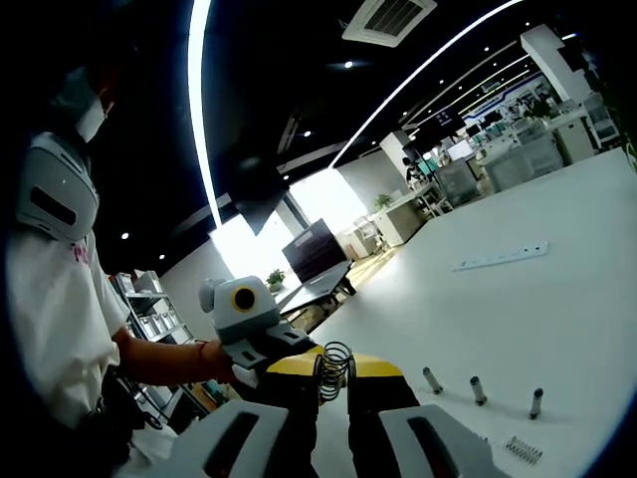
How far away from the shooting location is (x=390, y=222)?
375.2 cm

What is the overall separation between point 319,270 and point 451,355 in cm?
79.6

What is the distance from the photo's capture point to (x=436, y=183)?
135.76 inches

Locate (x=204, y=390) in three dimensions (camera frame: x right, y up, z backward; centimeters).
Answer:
(-131.6, -145.1, -157.8)

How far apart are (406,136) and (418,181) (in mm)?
2085

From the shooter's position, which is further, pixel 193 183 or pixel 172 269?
pixel 172 269

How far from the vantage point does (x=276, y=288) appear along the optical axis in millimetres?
3064

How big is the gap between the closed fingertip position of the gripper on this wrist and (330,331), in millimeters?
598

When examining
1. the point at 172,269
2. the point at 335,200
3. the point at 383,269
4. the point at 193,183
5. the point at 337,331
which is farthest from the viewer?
the point at 335,200

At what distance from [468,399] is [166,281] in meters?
4.626

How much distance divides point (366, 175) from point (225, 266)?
411.3 cm

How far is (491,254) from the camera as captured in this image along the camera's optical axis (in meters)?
0.436

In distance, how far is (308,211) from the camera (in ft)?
15.331

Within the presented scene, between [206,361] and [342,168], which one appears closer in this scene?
[206,361]

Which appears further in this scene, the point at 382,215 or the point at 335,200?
the point at 335,200

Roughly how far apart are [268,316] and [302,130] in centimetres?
419.3

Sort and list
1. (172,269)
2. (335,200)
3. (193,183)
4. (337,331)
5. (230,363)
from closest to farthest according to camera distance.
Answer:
(230,363), (337,331), (193,183), (172,269), (335,200)

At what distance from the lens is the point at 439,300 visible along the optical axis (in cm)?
45.2

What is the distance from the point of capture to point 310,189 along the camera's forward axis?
4771 millimetres

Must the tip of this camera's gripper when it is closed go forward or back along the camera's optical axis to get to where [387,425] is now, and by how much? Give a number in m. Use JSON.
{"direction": "back", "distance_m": 0.078}

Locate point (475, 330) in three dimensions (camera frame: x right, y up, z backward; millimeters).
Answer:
(258, -135, -288)

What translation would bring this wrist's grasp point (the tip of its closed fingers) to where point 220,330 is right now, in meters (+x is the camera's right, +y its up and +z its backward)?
(-0.115, -0.017, -0.059)

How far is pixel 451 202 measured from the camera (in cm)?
222.0

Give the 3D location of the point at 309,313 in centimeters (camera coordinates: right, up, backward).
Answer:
(-31.6, -94.0, -320.8)

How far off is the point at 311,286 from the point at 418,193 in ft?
10.256

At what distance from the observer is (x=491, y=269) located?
0.391 metres

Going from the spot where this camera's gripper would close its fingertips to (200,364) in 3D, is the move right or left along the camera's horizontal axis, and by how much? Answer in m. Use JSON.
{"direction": "left", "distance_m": 0.186}
